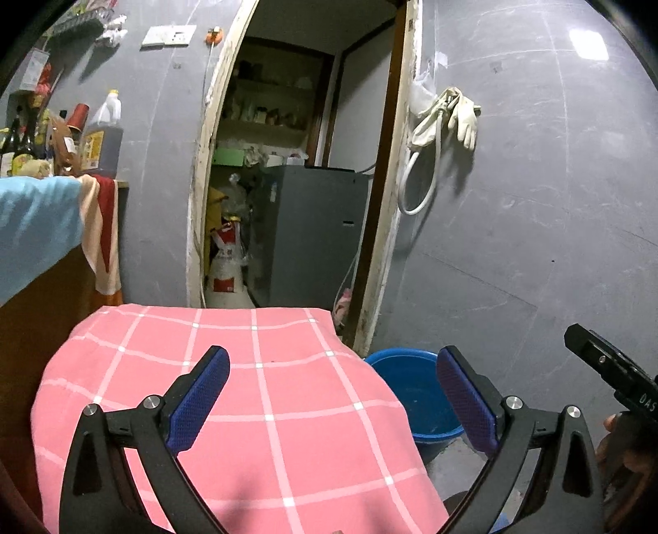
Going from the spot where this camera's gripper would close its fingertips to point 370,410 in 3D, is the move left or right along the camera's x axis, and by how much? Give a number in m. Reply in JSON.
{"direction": "right", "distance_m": 0.047}

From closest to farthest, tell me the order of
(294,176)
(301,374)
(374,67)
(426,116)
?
(301,374) → (426,116) → (294,176) → (374,67)

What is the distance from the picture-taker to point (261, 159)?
1.737 metres

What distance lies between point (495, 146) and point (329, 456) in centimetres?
93.3

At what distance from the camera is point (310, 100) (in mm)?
1763

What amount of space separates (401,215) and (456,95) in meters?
0.552

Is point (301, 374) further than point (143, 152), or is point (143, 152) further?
point (143, 152)

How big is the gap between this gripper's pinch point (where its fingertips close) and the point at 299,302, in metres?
1.232

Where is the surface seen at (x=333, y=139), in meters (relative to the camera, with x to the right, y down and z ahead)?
(0.022, -1.071, 1.751)

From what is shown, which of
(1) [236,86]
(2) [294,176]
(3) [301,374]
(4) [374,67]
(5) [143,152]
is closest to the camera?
(3) [301,374]

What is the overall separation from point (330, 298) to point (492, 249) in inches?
36.78

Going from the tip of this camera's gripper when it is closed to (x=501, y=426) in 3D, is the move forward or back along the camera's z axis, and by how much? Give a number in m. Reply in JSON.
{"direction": "back", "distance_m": 0.076}

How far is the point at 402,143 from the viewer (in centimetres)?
87.5

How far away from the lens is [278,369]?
32.7cm

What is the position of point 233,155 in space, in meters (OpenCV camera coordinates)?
(-0.707, -0.882, 1.581)

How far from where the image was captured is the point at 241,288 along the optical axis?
1703 millimetres

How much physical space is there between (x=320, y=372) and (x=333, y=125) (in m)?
1.933

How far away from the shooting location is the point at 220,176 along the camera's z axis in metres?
1.586

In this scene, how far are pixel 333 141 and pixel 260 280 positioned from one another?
120.1 centimetres

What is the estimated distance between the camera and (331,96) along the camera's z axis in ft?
5.602

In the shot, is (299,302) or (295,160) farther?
(295,160)

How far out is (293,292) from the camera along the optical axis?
4.285 ft

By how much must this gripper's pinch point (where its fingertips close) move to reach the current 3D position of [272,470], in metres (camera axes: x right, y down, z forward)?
(-0.054, 0.145, 0.047)

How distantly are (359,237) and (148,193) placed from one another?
1.084 metres

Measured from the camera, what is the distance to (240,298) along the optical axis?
1.600 m

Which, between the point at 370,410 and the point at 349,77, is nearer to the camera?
the point at 370,410

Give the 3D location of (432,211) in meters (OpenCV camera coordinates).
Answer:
(0.403, -0.261, 0.922)
